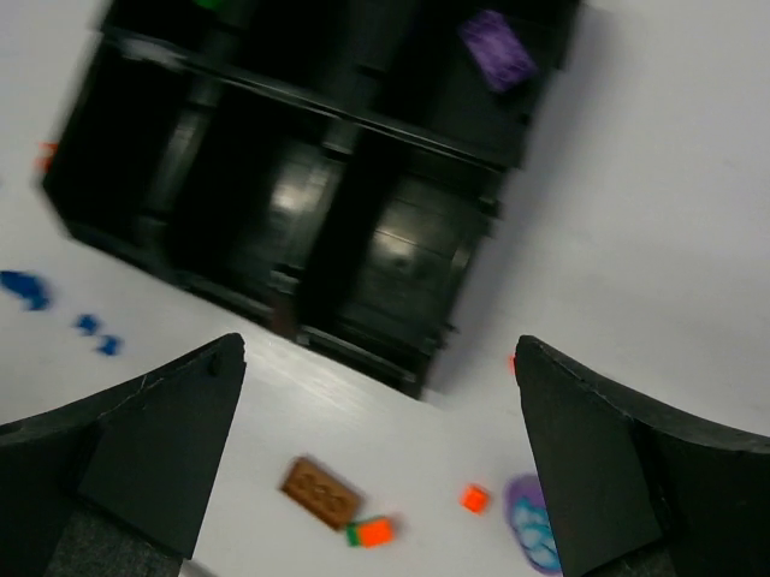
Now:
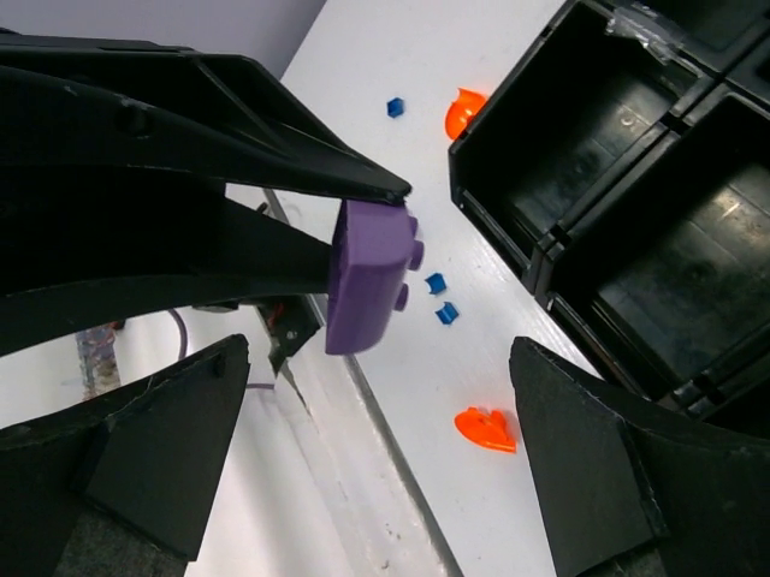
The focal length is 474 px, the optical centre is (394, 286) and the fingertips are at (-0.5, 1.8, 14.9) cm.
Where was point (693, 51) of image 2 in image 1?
[191, 59]
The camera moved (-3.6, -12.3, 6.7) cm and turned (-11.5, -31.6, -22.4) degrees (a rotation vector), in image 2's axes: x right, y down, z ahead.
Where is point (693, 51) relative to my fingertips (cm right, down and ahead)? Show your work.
Same point in image 1: (191, 59)
Lens distortion: small
Corrected for the turn = (191, 59) rotated by (11.5, 31.6, 22.4) degrees = (582, -79)
Shift in y = -79 - 51 = -130 px
Pixels from centre = -79 - 286 = -365 px
Depth = (focal length · move down - pixels from centre · move ahead) / shift = (474 · (-12.3) - (-365) · 6.7) / (-130) = (-5830.2 - (-2445.5)) / (-130) = -3384.7 / (-130) = 26.0 cm
Right of the camera ≈ 16.7 cm
Down from the camera ≈ -13.1 cm
Offset = (right, down, depth) - fingertips = (16.7, -13.1, 26.0) - (-0.5, 1.8, 14.9) = (17.2, -14.9, 11.1) cm
Would the fingertips close on that exact spot? no
